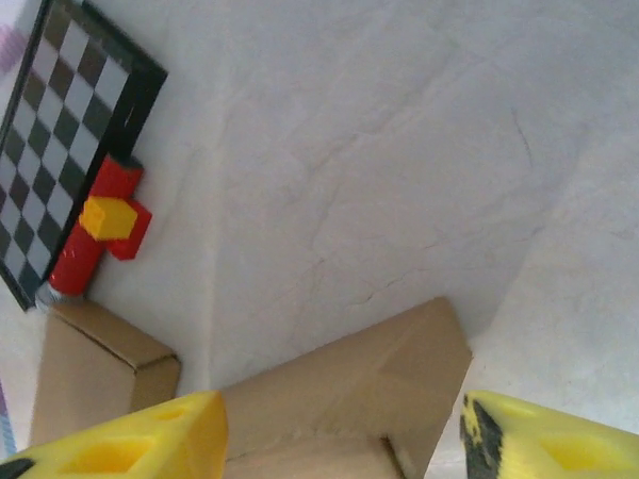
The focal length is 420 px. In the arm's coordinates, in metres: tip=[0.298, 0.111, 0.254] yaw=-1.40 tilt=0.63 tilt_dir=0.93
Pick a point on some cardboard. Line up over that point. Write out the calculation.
Cardboard: at (104, 370)
Where the gripper would land: (490, 295)
Offset right in the image ≈ -0.378 m
Offset up in the image ≈ -0.090 m
Image right, in the arm's axes = (cos(yaw), sin(yaw)) = (cos(-1.40), sin(-1.40)) = (0.170, -0.985)
Image up, in the arm's axes = (-sin(yaw), cos(yaw)) = (0.985, 0.170)
Move = offset right × image right + offset up × image up = -0.378 × (0.170, -0.985) + (-0.090) × (0.985, 0.170) = (-0.153, 0.357) m
Target = tip + move = (0.298, 0.111) + (-0.153, 0.357) = (0.145, 0.468) m
Length of the move = √((-0.153)² + 0.357²) = 0.388 m
Already lined up (within 0.02 m)? 0.388 ≥ 0.02, so no
